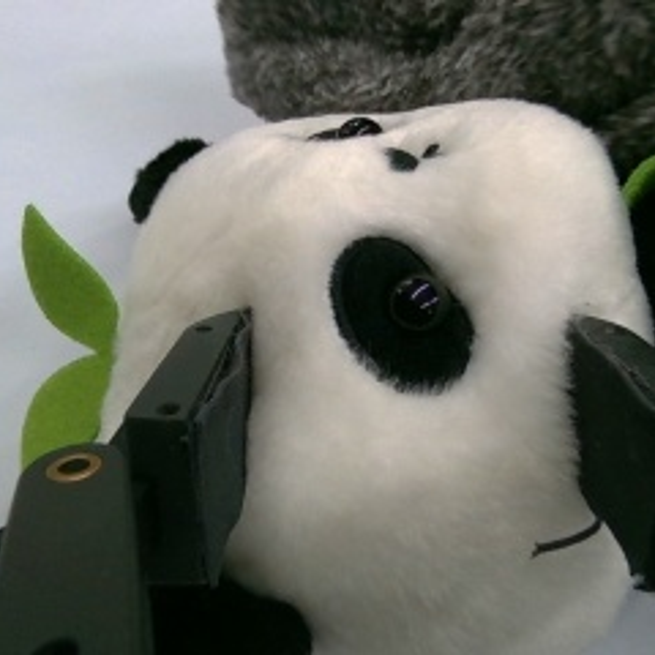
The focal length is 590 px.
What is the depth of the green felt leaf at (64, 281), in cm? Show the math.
Real span ≈ 1.7 cm
Endpoints: (42, 304), (85, 262)
Span in pixels = √((85 − 42)² + (304 − 262)²) = 60 px
Depth = focal length × real span / span in pixels = 590 × 1.7 / 60 = 16.7 cm
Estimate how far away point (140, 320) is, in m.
0.11
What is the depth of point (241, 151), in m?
0.11
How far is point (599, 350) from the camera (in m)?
0.08
